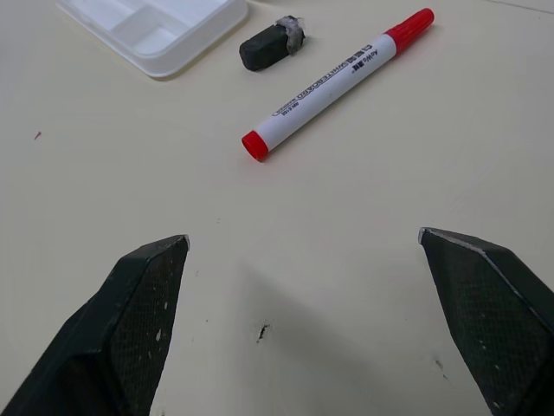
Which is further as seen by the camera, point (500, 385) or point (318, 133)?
point (318, 133)

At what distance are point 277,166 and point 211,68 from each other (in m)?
0.10

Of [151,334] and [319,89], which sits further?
[319,89]

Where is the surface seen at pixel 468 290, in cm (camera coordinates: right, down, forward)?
(4.5, 1.9, 7.8)

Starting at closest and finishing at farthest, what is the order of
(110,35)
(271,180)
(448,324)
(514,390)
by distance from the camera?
(514,390)
(448,324)
(271,180)
(110,35)

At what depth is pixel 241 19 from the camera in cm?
23.9

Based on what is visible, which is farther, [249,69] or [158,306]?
[249,69]

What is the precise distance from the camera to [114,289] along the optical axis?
0.07m

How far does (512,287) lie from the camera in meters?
0.06

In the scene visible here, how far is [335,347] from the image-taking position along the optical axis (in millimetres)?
120

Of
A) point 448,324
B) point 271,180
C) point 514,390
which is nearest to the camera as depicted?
point 514,390

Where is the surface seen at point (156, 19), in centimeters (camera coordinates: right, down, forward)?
(-8.7, -14.0, 25.1)

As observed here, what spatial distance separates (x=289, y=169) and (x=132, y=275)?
0.383 ft

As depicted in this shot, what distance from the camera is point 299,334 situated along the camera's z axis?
0.13 meters

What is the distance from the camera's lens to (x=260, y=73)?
0.693ft

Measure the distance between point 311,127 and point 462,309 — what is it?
127 millimetres

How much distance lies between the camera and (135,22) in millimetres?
244

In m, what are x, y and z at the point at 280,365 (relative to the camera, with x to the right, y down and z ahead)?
(0.003, 0.056, 0.122)

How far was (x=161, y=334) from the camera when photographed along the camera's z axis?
0.258 feet

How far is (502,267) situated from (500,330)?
0.01 meters

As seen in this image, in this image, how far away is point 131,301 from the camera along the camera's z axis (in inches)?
2.49

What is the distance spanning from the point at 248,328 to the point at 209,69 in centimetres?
16.9

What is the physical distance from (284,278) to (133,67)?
193 mm
